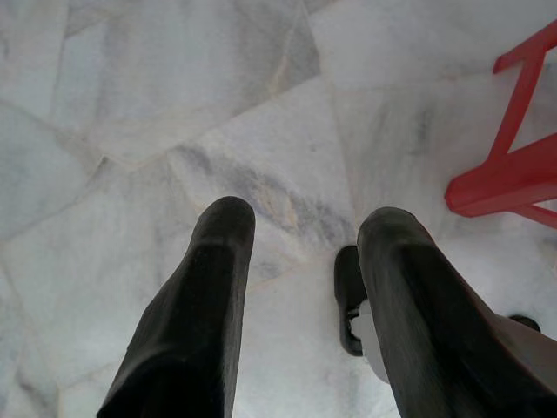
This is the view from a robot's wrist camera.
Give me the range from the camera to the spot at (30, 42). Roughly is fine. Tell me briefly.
Somewhere near 74 centimetres.

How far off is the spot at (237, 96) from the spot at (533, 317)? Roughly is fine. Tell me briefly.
roughly 68 centimetres

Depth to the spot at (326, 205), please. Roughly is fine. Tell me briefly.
Maybe 66 centimetres.

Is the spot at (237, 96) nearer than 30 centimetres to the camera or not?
no

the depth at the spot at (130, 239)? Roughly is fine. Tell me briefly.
Roughly 68 centimetres.

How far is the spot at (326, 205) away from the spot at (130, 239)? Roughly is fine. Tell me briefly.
Close to 38 centimetres.

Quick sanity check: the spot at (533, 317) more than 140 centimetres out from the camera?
no

